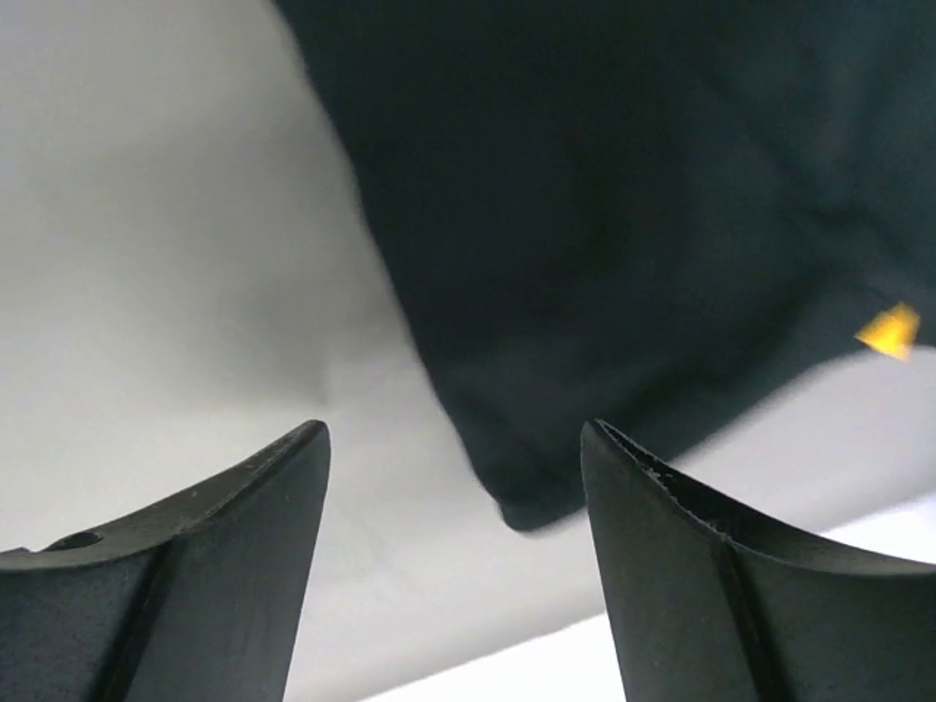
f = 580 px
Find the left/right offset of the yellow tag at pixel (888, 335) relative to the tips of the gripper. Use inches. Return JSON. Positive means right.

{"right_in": 4.7}

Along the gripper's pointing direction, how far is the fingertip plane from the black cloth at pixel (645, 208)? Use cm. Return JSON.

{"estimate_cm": 2.9}

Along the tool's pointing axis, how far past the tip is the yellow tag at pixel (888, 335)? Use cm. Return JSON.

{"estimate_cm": 2.4}

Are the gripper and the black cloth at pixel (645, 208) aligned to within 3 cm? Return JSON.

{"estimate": false}

